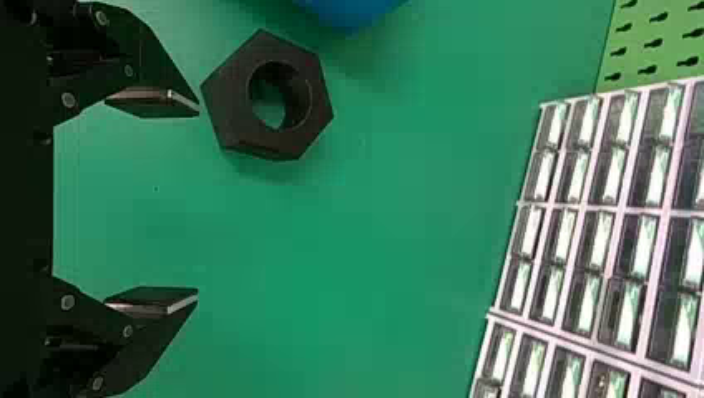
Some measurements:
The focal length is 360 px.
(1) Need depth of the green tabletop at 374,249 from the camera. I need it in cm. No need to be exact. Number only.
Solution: 39
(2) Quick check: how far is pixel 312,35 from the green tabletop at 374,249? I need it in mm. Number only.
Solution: 222
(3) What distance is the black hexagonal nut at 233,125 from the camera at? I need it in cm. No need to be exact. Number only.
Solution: 25
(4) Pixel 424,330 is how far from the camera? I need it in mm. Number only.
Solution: 440
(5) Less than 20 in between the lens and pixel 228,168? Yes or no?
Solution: Yes
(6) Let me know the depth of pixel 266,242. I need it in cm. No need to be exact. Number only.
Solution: 32
